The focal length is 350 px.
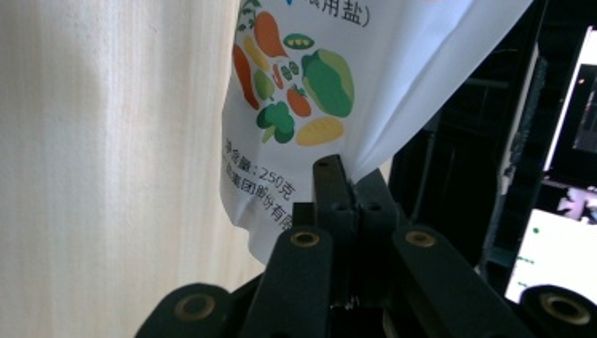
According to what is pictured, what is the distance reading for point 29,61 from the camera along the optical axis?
6.32 inches

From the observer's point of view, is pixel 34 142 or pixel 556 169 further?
pixel 556 169

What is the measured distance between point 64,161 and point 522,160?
158.0 centimetres

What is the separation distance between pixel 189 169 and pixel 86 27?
0.105 metres

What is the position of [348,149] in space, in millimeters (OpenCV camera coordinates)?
(14, -6, 99)

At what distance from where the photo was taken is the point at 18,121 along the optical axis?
0.163m

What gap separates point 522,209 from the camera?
1409mm

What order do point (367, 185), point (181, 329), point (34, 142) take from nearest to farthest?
point (181, 329)
point (367, 185)
point (34, 142)

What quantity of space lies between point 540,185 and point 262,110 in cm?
161.3

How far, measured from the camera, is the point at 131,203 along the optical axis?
21.9 centimetres

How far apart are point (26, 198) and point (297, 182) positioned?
0.140m

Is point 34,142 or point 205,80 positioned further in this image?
point 205,80

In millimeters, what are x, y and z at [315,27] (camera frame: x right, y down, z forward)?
(5, -39, 95)

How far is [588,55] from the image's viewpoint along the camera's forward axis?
3.933 feet

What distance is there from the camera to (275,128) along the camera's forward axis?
130 millimetres

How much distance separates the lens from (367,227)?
80 millimetres

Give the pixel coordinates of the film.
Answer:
[361, 125]

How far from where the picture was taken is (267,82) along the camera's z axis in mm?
123
